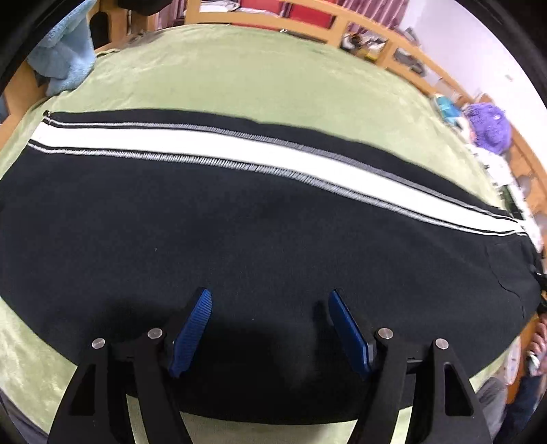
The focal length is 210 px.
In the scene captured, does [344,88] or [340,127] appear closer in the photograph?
[340,127]

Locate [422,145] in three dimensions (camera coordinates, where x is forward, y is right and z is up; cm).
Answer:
(34.0, 33.4, 20.2)

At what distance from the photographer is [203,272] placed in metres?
0.128

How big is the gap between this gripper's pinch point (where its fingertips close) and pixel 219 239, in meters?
0.048

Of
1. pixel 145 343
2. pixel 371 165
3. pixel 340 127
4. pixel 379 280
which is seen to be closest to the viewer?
pixel 145 343

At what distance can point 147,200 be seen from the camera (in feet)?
0.470

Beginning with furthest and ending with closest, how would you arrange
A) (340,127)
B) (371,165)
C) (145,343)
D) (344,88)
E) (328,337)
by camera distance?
(344,88) > (340,127) > (371,165) > (328,337) > (145,343)

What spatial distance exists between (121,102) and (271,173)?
278 millimetres

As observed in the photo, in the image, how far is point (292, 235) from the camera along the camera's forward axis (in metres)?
0.152

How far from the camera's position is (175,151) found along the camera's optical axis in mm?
166

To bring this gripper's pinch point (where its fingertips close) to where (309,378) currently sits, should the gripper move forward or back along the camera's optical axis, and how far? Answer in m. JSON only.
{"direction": "back", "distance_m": 0.020}

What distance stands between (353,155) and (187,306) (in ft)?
0.682

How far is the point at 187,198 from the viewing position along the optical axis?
0.490 feet

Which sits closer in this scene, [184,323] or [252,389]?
[184,323]

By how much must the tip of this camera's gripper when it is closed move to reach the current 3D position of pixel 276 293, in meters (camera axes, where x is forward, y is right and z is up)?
(0.001, 0.005, -0.001)

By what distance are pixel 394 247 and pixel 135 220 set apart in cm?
21.8

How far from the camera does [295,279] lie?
5.45 inches

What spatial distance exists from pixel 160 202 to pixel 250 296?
3.83 inches

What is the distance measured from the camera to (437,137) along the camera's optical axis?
421 millimetres

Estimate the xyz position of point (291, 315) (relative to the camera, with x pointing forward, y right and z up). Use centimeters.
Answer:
(12.7, 1.4, -5.0)

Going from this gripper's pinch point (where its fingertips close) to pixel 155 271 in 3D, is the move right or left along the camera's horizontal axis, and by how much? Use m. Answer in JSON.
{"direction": "left", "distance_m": 0.074}

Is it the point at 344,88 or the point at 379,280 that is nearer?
the point at 379,280

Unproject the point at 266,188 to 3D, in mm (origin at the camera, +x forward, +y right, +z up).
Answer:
(165, -3, 39)

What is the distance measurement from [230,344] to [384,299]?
119 millimetres

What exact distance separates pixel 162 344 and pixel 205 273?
0.064m

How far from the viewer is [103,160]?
0.147 m

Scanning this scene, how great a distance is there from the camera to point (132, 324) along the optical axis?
0.103 metres
